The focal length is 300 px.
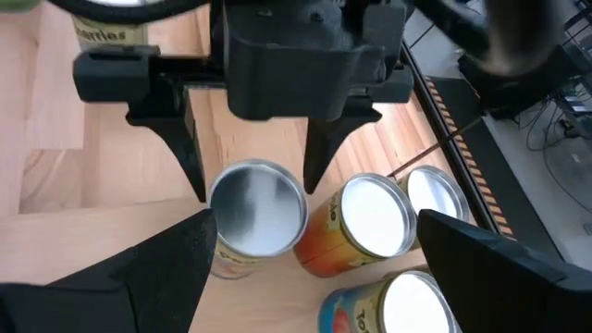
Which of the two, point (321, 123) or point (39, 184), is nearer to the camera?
point (321, 123)

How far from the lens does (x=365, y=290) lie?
234mm

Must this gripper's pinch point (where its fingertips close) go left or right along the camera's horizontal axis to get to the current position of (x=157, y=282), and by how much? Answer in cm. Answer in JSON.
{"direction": "left", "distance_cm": 4.1}

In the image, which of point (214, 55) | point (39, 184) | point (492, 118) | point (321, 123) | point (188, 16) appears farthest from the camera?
point (492, 118)

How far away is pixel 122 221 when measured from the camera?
252mm

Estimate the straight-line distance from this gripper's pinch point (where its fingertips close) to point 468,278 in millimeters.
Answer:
48

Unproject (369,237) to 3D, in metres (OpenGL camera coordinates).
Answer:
(0.055, -0.050, -0.220)

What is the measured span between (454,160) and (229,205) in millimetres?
447

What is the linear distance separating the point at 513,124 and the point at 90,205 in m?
2.89

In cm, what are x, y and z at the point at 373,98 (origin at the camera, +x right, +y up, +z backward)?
(4.6, 4.1, -17.6)

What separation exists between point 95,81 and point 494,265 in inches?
6.51

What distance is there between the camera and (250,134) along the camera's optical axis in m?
0.39

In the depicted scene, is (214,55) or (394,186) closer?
(214,55)

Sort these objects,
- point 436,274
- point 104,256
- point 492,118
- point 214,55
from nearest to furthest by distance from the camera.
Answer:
point 436,274 → point 214,55 → point 104,256 → point 492,118

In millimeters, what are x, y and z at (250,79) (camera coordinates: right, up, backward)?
(-15, 31, -104)

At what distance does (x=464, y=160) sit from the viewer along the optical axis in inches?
19.92

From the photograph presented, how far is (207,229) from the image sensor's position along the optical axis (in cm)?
9.4

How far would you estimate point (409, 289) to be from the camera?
0.703ft

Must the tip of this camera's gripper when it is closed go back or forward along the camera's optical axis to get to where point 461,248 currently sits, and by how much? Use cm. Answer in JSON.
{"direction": "back", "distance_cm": 2.6}

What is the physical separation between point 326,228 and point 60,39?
38.1cm

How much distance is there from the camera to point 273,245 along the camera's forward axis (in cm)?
19.0

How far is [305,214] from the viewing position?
210mm

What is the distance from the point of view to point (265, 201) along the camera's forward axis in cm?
20.2

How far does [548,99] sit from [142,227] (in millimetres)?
2903

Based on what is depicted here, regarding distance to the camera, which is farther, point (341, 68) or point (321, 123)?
point (321, 123)

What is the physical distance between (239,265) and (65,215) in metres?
0.15

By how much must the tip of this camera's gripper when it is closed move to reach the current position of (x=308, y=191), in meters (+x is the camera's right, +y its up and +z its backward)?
(0.000, 0.001, -0.118)
